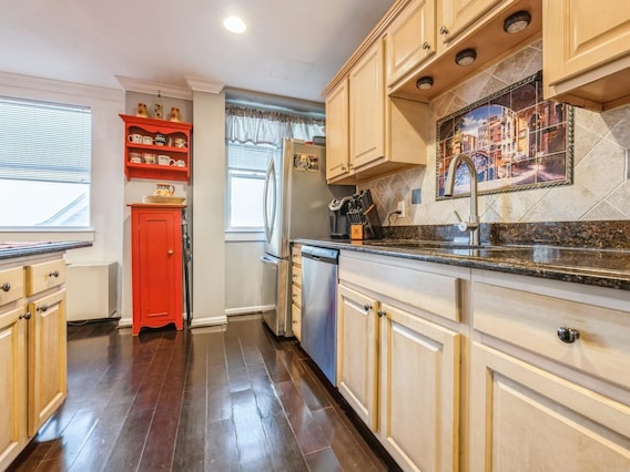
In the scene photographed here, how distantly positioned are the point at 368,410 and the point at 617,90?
1465mm

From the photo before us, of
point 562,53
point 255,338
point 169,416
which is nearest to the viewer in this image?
point 562,53

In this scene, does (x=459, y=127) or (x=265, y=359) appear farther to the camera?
(x=265, y=359)

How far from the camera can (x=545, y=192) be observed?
3.89 ft

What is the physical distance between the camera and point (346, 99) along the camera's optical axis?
2.21 metres

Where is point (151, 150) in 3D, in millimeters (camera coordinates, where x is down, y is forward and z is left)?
(-871, 3016, 1648)

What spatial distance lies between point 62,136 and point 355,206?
318 cm

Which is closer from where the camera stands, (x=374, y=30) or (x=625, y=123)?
(x=625, y=123)

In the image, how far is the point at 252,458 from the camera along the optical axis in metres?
1.22

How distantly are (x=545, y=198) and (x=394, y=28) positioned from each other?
1222 millimetres

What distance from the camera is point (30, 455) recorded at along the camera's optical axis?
4.17 ft

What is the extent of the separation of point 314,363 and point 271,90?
8.90 feet

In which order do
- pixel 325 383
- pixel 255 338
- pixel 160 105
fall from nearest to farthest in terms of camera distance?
pixel 325 383, pixel 255 338, pixel 160 105

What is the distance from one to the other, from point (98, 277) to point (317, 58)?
2.98 m

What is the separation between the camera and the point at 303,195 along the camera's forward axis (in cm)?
259

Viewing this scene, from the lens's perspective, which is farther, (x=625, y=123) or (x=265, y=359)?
(x=265, y=359)

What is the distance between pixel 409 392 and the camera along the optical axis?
0.99 metres

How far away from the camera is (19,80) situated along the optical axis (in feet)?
9.85

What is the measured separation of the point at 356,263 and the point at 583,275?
92cm

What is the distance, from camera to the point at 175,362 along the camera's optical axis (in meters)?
2.14

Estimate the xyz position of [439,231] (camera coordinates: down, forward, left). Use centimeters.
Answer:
(-3, 171, -75)

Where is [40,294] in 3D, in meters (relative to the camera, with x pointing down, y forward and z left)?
(0.25, 1.31, 1.18)

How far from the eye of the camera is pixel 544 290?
586mm
